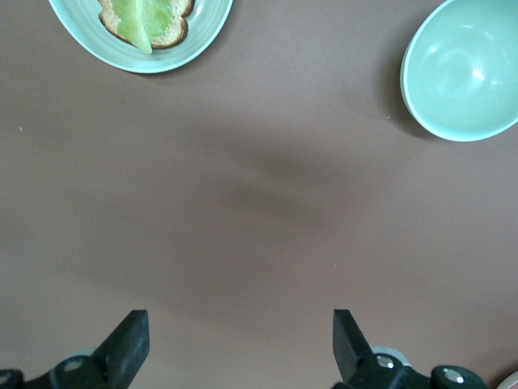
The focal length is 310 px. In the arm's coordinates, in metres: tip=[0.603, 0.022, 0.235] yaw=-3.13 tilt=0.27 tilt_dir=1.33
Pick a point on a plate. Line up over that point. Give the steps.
Plate: at (78, 15)
Spot straight below the gripper: (265, 181)
Offset right in the picture ≈ -0.198 m
Offset up in the picture ≈ 0.187 m
Picture right, in the arm's axes = (cos(yaw), sin(yaw)) = (cos(-3.13), sin(-3.13)) = (-1.000, -0.012)
Picture up, in the arm's axes = (-sin(yaw), cos(yaw)) = (0.012, -1.000)
Move = offset right × picture right + offset up × picture up = -0.198 × (-1.000, -0.012) + 0.187 × (0.012, -1.000) = (0.200, -0.185) m
Target = tip + move = (0.603, 0.022) + (0.200, -0.185) = (0.803, -0.163) m
Length of the move = √(0.200² + (-0.185)²) = 0.272 m
Lined up to begin with (within 0.02 m)? 0.272 ≥ 0.02, so no
